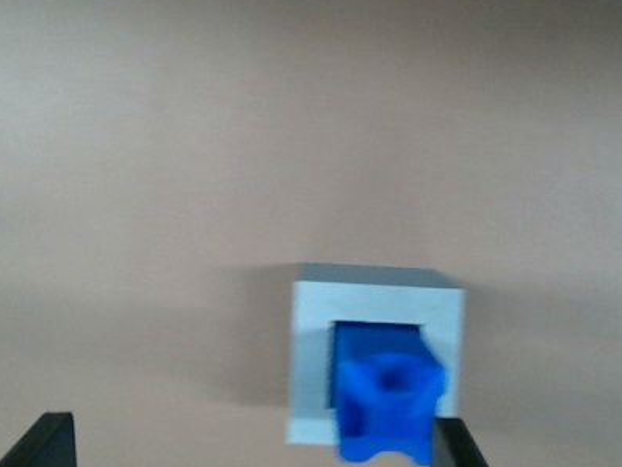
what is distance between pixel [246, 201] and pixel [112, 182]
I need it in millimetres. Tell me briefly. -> Close to 90 mm.
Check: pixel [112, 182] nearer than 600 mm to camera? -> Yes.
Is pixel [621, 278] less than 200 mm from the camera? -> No.
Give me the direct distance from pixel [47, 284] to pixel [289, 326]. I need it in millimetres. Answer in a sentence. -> My estimate is 164 mm.
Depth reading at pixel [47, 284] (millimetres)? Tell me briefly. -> Approximately 401 mm.
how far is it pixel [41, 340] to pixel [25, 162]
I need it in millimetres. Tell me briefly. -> About 120 mm apart.
